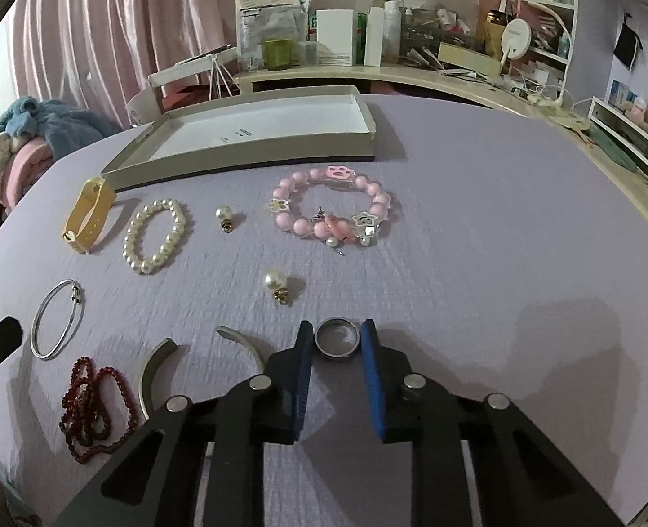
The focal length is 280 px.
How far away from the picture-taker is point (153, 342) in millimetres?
130

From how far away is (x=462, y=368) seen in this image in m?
0.115

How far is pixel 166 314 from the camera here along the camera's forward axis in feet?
0.465

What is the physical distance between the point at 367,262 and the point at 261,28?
2.637ft

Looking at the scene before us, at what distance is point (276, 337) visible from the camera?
0.434 feet

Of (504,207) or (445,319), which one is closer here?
(445,319)

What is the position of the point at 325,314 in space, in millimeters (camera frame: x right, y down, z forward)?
(1, 26, 140)

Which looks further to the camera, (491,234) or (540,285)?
(491,234)

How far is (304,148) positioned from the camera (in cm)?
22.4

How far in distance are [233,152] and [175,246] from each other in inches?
3.95

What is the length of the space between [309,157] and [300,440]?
0.215 metres

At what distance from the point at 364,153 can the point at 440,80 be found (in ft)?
2.013

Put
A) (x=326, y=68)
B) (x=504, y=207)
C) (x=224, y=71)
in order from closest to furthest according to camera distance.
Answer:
1. (x=504, y=207)
2. (x=224, y=71)
3. (x=326, y=68)

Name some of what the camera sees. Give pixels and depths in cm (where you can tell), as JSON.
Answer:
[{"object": "silver ring", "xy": [337, 341]}, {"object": "dark red bead strand", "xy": [93, 407]}, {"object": "pink bead bracelet", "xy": [334, 209]}, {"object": "cluttered desk", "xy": [383, 72], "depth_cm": 61.7}, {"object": "pearl bracelet", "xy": [155, 234]}, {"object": "empty grey tray", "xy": [257, 135]}]

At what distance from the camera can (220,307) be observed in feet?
0.474

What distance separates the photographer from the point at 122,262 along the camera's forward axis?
17.2 centimetres

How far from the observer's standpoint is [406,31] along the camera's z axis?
0.688 m

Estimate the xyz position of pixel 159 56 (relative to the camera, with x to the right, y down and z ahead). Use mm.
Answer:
(-666, -808, 718)
